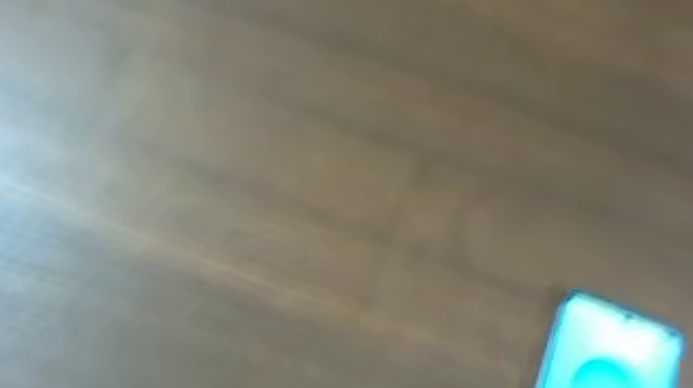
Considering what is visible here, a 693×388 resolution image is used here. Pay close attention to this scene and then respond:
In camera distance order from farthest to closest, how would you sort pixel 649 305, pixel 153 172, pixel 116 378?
pixel 649 305 → pixel 153 172 → pixel 116 378

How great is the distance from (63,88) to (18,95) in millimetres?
23

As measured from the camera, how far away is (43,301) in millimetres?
336

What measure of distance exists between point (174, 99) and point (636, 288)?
0.896ft

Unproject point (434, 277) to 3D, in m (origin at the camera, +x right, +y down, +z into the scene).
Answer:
(0.047, 0.044, 0.370)

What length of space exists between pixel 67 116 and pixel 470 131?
0.714ft

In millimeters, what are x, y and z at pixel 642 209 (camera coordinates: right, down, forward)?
(169, 9, 398)

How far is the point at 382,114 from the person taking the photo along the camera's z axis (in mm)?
387

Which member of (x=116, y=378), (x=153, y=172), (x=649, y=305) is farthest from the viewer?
(x=649, y=305)

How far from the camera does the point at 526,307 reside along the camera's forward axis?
37.4 cm

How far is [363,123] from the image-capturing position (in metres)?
0.384

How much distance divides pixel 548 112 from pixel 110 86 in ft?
0.802

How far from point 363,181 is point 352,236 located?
0.031m

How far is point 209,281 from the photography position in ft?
1.151

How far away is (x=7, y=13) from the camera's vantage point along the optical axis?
36.7 centimetres

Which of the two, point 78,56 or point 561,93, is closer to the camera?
point 78,56

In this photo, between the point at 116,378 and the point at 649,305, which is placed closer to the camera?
the point at 116,378

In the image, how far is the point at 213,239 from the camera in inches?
14.03

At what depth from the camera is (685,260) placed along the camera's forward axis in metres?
0.396

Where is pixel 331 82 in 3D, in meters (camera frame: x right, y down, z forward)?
(-0.008, -0.062, 0.386)

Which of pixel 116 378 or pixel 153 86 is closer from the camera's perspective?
pixel 116 378

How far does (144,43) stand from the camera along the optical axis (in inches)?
14.76

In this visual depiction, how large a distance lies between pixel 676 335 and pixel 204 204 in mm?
262
